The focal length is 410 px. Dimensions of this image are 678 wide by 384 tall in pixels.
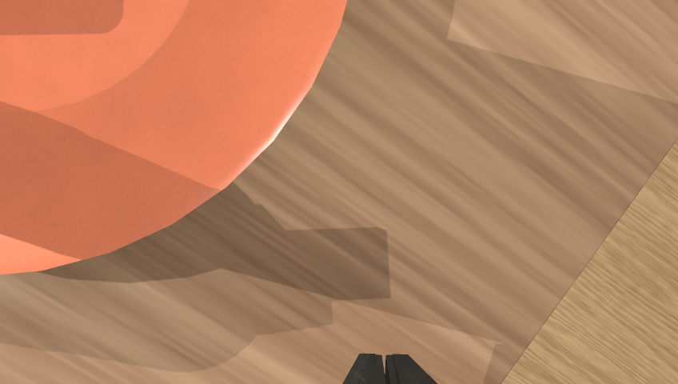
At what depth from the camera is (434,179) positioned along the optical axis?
134 millimetres

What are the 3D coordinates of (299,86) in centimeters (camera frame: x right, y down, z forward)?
(-1.0, -2.8, 10.7)

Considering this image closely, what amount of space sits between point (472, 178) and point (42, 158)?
12.8 cm

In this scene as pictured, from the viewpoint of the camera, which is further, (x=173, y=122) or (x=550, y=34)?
(x=550, y=34)

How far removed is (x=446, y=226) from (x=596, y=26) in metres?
0.082

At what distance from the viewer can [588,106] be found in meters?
0.137

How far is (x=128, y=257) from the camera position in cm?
12.7

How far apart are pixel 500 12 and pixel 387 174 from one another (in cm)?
6.3

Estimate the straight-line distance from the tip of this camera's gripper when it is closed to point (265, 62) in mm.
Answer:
89

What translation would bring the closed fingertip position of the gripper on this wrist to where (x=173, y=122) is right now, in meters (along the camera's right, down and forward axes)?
(-0.057, -0.068, 0.007)

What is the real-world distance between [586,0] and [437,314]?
114 millimetres

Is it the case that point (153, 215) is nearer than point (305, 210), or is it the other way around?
point (153, 215)

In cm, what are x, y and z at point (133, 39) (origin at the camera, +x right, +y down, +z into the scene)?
(-5.9, -4.4, 11.8)

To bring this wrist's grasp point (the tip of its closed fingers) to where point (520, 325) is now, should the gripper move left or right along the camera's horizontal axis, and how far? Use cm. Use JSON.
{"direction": "right", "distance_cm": 5.1}

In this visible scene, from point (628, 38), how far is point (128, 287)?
0.181 metres

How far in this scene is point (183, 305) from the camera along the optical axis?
0.427ft

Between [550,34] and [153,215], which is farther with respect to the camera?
[550,34]

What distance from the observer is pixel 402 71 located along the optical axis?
13.0 cm

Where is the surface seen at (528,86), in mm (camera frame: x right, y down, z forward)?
(62, -35, 134)

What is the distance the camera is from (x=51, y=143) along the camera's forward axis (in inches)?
4.50

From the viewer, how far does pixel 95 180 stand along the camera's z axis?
0.111m

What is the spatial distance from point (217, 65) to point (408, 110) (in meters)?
0.059

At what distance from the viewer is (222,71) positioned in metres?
0.113

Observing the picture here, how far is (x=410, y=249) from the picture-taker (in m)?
0.136
